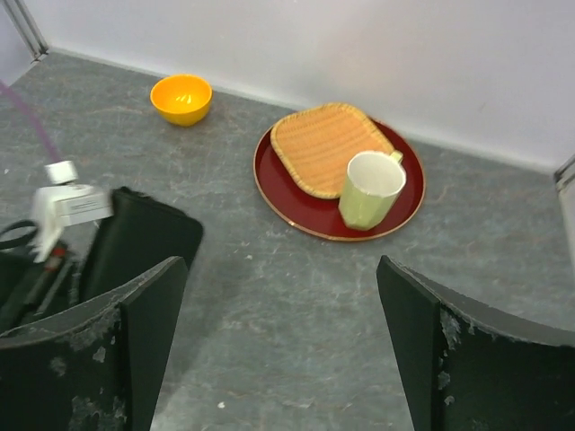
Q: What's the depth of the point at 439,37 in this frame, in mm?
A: 576 millimeters
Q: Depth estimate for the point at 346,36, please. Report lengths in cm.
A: 61.8 centimeters
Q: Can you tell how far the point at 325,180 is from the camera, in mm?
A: 605 millimeters
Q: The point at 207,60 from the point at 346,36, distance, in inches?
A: 11.7 inches
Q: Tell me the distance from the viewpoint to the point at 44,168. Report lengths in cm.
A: 60.6 centimeters
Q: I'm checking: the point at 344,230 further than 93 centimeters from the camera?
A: No
